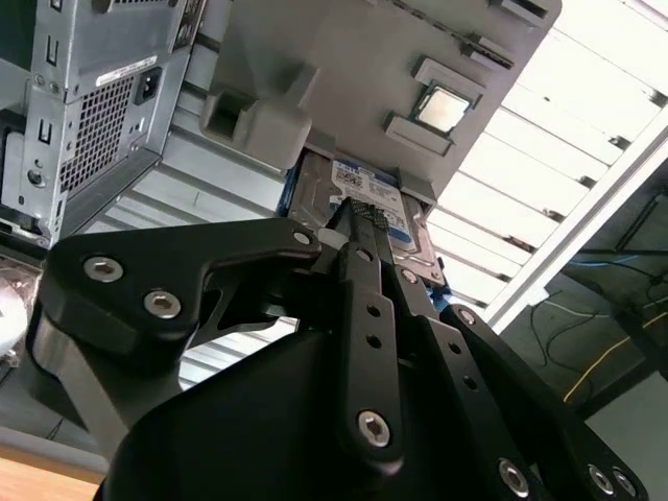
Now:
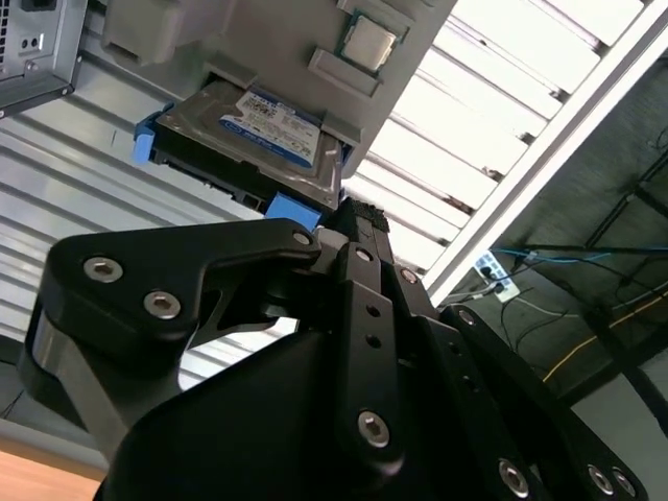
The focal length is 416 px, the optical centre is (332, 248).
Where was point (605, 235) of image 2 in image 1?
[636, 237]
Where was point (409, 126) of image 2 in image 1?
[478, 179]
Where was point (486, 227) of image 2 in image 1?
[546, 263]
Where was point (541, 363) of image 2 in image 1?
[573, 365]
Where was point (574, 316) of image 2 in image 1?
[605, 317]
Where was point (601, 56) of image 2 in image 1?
[661, 106]
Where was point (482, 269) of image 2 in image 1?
hidden
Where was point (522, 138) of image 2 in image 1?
[581, 181]
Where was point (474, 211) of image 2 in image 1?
[535, 249]
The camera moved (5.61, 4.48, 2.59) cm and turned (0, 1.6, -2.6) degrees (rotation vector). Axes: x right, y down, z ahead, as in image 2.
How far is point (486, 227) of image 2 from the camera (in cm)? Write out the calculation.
Same point in image 1: (546, 263)
Lens distortion: small
Corrected for the turn = (546, 263) rotated by (0, -1.6, 2.6) degrees = (531, 272)
Disparity in x = 531 − 486 = 45 px
Pixels from centre = 531 − 332 = 199 px
Depth = (focal length × move right − pixels from centre × move ahead) / disparity = (416 × 5.61 − 199 × 2.59) / 45 = (2333.76 − 515.41) / 45 = 1818.35 / 45 = 40.4 cm
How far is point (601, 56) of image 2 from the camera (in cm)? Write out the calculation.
Same point in image 1: (661, 106)
Lens distortion: small
Corrected for the turn = (661, 106) rotated by (0, -1.6, 2.6) degrees = (648, 124)
Disparity in y = 124 − 56 = 68 px
Pixels from centre = 124 − 248 = -124 px
Depth = (focal length × move down − pixels from centre × move ahead) / disparity = (416 × 4.48 − (-124) × 2.59) / 68 = (1863.68 − (-321.16)) / 68 = 2184.84 / 68 = 32.1 cm
